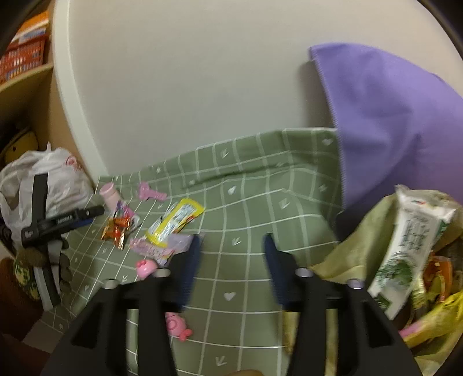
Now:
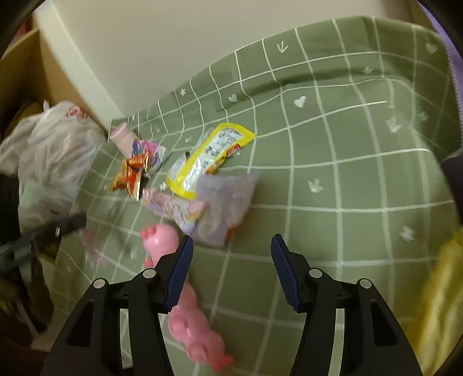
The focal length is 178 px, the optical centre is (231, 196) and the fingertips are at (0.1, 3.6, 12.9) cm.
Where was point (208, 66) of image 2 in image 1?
[177, 156]
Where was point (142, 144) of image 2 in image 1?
[124, 208]
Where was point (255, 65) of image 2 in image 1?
[207, 163]
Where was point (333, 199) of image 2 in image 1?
[246, 249]
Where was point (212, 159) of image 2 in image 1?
[177, 224]
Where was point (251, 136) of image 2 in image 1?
[202, 209]
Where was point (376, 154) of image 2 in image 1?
[272, 222]
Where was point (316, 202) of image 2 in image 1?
[235, 250]
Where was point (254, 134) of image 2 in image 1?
[204, 208]
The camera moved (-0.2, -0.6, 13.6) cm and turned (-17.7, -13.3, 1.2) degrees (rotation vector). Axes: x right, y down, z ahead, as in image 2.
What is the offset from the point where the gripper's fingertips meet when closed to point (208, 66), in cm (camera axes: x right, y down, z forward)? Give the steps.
Match in image 1: (177, 156)
Lens distortion: too large to triangulate
Estimated depth: about 21.4 cm
Right of the camera: about -3.5 cm
Down from the camera: about -19.5 cm
Offset = (right, down, depth) - fingertips = (-3.5, -19.5, 21.4) - (0.1, 3.6, 12.9) = (-3.6, -23.1, 8.5) cm
Between the fingers? no
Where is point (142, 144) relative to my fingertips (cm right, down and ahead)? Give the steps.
Match in image 1: (124, 208)
Lens distortion: too large to triangulate
Estimated depth: about 26.2 cm
Right of the camera: about -14.9 cm
Down from the camera: about -8.6 cm
Offset = (right, down, depth) - fingertips = (-14.9, -8.6, 26.2) - (0.1, 3.6, 12.9) = (-15.0, -12.2, 13.3) cm
Between the fingers? no
